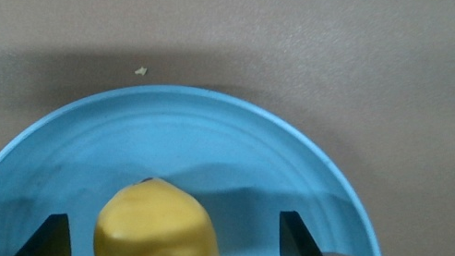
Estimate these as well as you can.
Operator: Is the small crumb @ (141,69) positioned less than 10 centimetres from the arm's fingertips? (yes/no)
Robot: Yes
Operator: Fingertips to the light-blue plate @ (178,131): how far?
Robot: 4.1 centimetres
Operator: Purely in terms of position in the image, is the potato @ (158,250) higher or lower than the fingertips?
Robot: Lower
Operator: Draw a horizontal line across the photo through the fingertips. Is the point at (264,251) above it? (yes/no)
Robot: No
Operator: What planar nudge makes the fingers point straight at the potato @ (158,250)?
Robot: 0.6 centimetres left, 0.1 centimetres down
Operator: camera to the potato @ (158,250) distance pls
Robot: 14.2 centimetres
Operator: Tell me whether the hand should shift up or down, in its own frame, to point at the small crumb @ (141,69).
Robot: Up
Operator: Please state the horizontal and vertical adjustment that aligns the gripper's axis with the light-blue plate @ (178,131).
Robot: 0.1 centimetres right, 3.9 centimetres up
